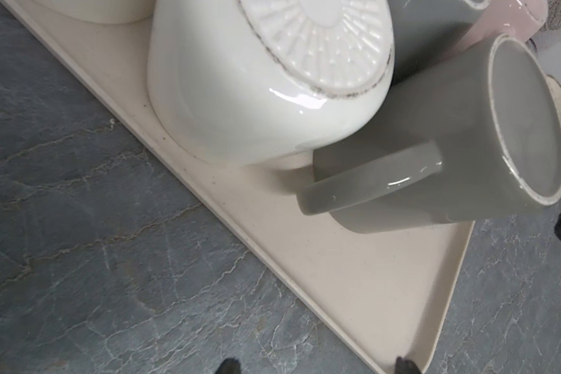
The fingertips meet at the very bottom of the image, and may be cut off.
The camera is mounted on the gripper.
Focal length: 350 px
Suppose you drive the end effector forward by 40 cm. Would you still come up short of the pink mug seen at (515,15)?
no

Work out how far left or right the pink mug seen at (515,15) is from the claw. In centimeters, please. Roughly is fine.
Looks like 12 cm to the right.

